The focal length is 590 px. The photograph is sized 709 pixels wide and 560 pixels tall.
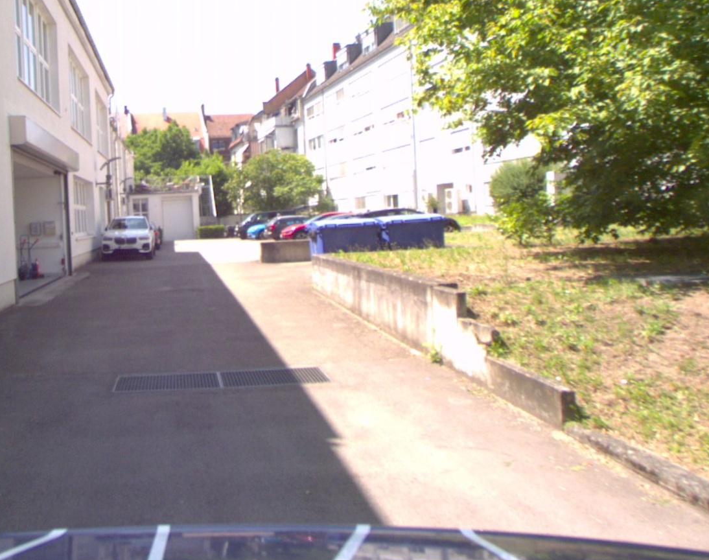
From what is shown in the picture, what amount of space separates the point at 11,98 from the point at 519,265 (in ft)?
31.2

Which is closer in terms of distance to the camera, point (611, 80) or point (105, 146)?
point (611, 80)

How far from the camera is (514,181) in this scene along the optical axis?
79.6ft

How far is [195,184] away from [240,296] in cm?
4401

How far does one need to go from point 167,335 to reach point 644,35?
247 inches

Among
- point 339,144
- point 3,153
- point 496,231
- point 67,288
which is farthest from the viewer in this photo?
point 339,144

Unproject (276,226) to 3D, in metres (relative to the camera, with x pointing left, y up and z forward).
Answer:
(4.69, 3.13, 35.47)

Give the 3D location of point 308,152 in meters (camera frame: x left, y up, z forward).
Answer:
(4.72, 12.51, 59.07)

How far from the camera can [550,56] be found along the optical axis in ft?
25.7

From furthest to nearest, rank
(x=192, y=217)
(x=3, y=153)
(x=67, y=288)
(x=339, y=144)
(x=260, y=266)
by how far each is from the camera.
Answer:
1. (x=339, y=144)
2. (x=192, y=217)
3. (x=260, y=266)
4. (x=67, y=288)
5. (x=3, y=153)

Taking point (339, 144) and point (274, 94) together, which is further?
point (274, 94)

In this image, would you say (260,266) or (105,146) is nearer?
(260,266)

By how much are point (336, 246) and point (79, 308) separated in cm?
517

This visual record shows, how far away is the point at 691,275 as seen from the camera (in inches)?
310

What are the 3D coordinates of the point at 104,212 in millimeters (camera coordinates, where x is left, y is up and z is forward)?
(11229, 2982, 24934)

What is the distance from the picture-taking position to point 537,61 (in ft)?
24.2

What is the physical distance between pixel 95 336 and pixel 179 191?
38.9 metres

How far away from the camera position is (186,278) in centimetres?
1533

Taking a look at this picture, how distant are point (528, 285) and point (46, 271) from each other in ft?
45.4

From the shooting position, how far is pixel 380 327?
8093 millimetres

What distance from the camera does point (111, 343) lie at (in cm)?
779

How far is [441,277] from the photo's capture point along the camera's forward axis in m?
7.93

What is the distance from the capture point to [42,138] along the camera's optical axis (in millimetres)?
11538
